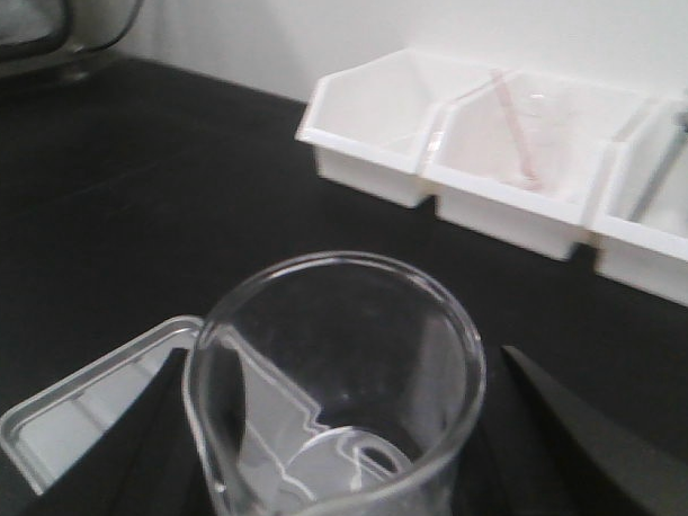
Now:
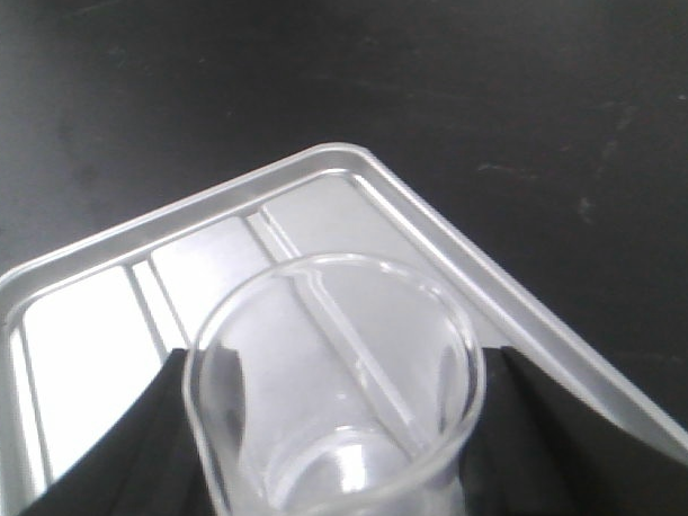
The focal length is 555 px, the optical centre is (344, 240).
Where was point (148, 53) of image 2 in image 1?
[37, 267]
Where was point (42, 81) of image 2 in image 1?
out of view
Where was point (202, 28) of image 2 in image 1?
[71, 245]
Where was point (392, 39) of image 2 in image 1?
[201, 243]
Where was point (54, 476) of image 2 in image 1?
hidden
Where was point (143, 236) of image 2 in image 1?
[79, 381]
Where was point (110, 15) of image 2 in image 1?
out of view
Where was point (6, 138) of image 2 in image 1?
out of view
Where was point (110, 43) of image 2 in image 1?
[5, 262]
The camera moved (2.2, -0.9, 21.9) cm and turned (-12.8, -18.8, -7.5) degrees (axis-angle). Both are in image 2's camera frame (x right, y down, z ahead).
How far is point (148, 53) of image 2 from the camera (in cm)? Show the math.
Same point in image 1: (37, 267)
Lens distortion: small
Corrected for the turn = (37, 267) rotated by (12.8, 18.8, 7.5) degrees = (248, 120)
Shift in x = 248 - 148 = 100 px
Pixels from centre = 248 - 344 = -96 px
Depth = (focal length · move right - pixels from centre · move ahead) / shift = (555 · 2.2 - (-96) · 21.9) / 100 = (1221 - (-2102.4)) / 100 = 3323.4 / 100 = 33.2 cm
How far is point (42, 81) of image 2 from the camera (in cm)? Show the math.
Same point in image 1: out of view, so can't triangulate
Depth by eye ≈ 30.5 cm
